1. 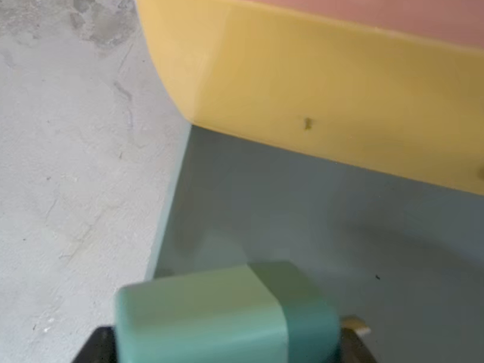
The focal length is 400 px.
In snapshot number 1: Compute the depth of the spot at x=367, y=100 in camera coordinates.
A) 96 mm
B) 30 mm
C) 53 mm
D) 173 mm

A)

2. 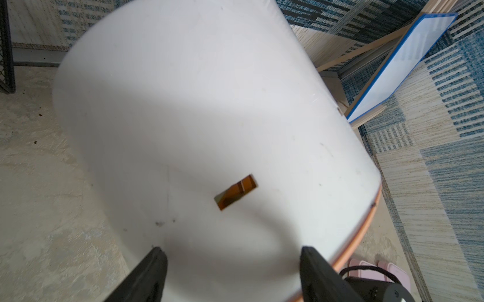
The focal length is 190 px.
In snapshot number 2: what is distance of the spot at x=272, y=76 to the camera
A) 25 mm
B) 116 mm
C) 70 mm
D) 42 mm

B)

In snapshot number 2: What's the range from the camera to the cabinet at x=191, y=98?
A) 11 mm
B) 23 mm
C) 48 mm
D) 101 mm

D)

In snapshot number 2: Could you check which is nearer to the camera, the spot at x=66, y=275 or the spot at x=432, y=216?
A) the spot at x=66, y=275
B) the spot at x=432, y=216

A)

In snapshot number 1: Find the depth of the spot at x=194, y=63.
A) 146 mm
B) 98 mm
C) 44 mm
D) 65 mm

B)

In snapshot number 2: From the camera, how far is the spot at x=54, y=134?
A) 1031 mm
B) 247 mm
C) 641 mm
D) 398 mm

B)

